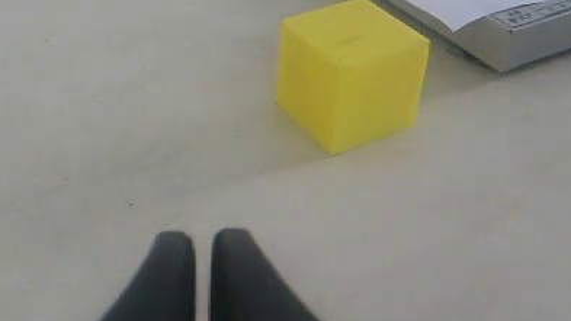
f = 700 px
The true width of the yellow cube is 91 millimeters.
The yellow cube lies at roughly 369 millimeters from the camera.
